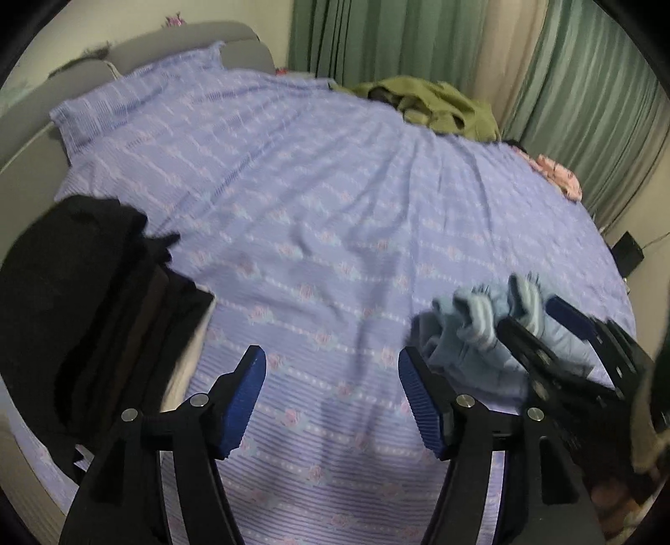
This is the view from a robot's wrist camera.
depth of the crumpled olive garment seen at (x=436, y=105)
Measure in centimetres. 77.0 cm
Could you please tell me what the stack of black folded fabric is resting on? On the bed
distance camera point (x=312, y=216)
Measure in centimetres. 39.9 cm
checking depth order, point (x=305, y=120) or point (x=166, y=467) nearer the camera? point (x=166, y=467)
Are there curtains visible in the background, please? Yes, there are curtains behind the bed.
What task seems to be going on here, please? Folding and stacking clothes
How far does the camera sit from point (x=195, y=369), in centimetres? 27.0 cm
